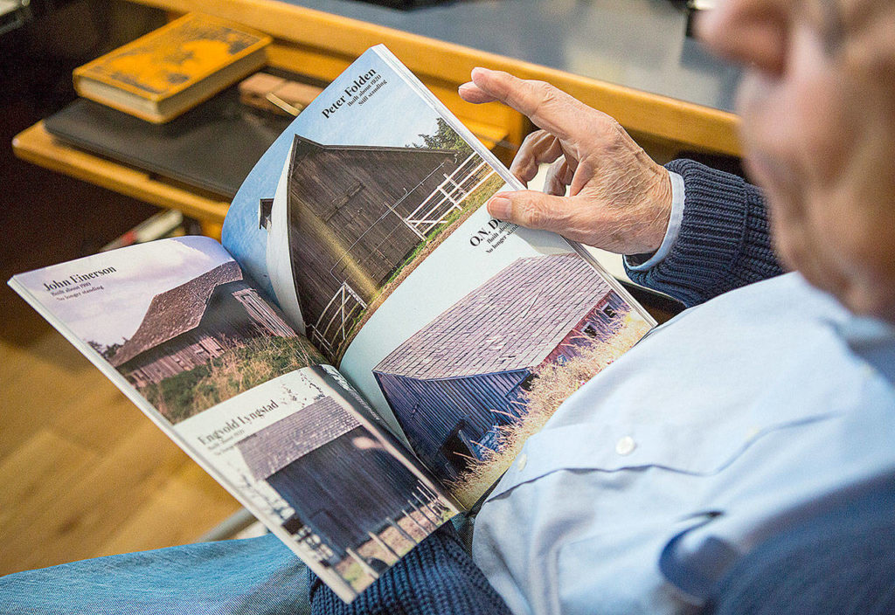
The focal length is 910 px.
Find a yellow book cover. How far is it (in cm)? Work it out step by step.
Location: (172, 66)
Endpoints: (79, 93), (270, 38)
Size in the image = √((270 - 79)² + (93 - 38)²) = 199 px
Actual size ≈ 21.0 cm
Distance = focal length × actual size / size in the image = 910 × 21.0 / 199 = 96.0 cm
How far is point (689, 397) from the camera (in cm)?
51.0
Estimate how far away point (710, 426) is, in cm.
49.3
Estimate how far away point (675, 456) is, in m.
0.485
